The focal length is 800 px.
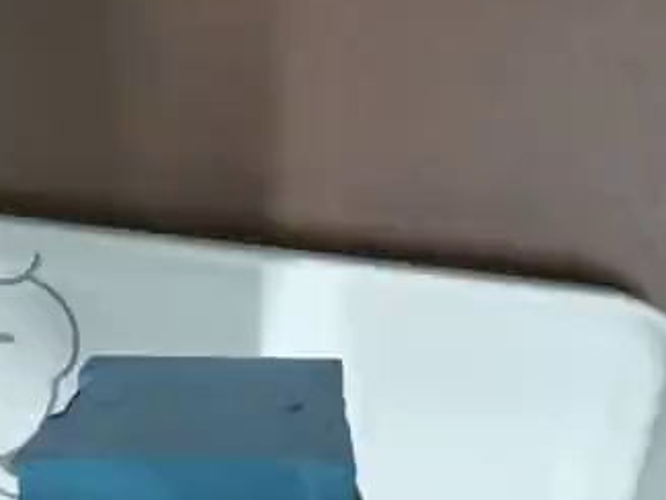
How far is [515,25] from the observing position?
0.696 feet

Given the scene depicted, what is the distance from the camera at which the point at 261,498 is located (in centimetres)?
11.7

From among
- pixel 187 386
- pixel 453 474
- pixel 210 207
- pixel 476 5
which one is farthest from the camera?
pixel 453 474

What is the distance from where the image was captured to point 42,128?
22.4 cm

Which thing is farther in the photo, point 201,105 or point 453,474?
point 453,474

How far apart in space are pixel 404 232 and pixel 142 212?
0.077 metres

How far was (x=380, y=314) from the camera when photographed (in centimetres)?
23.7

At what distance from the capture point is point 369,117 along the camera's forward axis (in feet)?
0.725

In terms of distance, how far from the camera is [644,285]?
0.234 metres

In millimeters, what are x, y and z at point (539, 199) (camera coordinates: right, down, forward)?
(57, -14, 227)

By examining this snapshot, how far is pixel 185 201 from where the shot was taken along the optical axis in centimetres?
23.1

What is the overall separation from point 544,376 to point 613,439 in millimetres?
29

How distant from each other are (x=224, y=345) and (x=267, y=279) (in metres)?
0.026

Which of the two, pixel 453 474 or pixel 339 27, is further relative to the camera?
pixel 453 474

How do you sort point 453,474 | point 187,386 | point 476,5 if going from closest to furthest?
point 187,386 → point 476,5 → point 453,474

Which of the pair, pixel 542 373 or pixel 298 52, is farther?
pixel 542 373

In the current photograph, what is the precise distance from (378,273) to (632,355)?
77 mm

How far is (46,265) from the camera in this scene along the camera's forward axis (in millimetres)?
235

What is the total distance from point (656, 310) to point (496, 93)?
0.073 metres

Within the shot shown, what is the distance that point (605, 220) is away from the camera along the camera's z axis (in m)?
0.228

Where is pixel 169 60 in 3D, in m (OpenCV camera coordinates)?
(-0.046, -0.053, 0.217)

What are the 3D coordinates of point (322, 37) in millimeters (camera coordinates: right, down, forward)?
(-3, -58, 214)

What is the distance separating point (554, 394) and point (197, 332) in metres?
0.107
